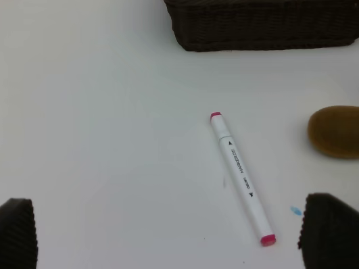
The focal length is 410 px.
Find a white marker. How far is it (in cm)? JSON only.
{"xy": [241, 178], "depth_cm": 40.4}
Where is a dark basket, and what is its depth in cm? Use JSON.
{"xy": [261, 25], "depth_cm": 51.5}
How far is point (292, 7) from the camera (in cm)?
48.6
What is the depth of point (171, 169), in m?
0.428
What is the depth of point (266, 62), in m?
0.540
